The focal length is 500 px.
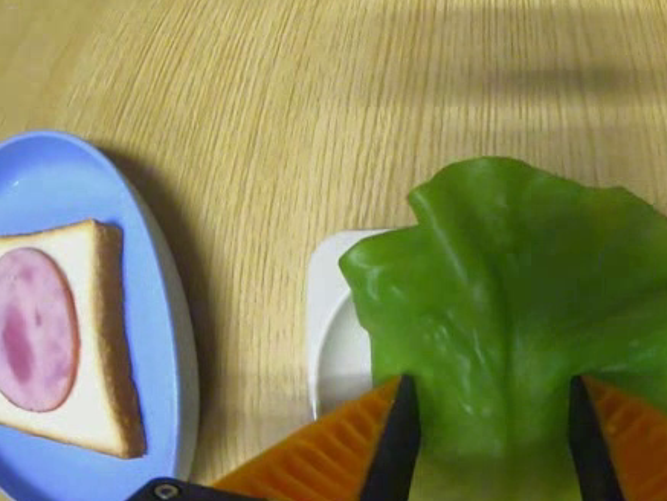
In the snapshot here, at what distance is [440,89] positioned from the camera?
19.1 cm

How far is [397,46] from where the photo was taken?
0.665 ft

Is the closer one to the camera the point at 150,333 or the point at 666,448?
the point at 666,448

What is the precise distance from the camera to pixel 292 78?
214mm

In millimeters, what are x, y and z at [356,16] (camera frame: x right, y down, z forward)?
(4, -125, 215)

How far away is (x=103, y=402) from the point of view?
0.580ft

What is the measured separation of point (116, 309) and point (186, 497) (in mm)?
120

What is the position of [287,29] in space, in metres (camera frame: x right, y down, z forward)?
(-0.029, -0.120, 0.224)

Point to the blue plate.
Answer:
(32,191)

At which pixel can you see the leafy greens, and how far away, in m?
[521, 290], 0.139 m

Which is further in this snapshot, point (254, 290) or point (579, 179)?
point (254, 290)

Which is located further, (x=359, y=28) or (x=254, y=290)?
(x=359, y=28)

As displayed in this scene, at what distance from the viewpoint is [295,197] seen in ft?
0.647

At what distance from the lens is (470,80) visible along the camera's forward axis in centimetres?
18.8

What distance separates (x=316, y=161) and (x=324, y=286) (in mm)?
60

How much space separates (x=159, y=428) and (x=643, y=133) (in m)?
0.233

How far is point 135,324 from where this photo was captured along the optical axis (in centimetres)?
19.1

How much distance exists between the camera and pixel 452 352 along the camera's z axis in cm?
14.4
